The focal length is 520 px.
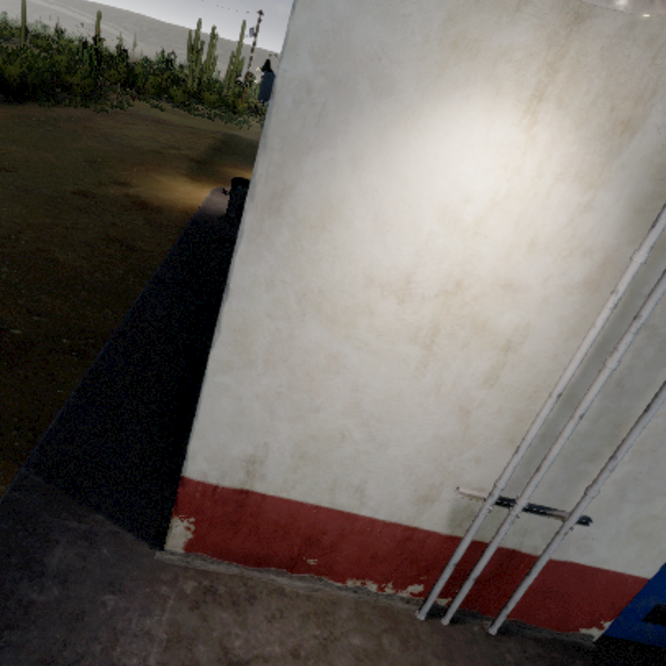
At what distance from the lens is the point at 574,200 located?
115 inches

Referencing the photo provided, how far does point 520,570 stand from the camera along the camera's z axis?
13.6 ft

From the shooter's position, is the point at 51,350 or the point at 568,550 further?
the point at 51,350

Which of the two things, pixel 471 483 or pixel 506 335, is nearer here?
pixel 506 335

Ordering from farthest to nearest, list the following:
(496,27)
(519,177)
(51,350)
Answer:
(51,350), (519,177), (496,27)

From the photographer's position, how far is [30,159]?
1235 cm

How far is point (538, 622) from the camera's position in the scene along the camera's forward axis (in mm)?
4418

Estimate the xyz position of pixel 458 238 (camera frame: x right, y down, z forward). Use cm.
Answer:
(66, -50, 296)

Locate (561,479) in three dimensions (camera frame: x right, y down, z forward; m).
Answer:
(1.53, 1.01, 3.76)

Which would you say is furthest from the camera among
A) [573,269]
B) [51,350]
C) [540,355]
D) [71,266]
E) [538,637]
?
[71,266]

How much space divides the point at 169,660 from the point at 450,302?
2.81m

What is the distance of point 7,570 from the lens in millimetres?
3263

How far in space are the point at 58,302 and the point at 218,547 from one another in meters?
4.46

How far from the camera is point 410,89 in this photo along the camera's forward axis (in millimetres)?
2624

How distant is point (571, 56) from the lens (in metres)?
2.63

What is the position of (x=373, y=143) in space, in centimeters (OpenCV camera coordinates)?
(19, -95, 271)

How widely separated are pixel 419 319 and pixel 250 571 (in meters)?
2.37

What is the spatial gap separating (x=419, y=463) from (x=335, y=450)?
0.58 m

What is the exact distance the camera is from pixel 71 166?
12.9 meters

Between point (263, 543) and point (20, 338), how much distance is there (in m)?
3.91

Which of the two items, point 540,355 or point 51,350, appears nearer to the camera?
point 540,355

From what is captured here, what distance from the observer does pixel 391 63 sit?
2.57 meters

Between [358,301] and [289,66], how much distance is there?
1.26 meters
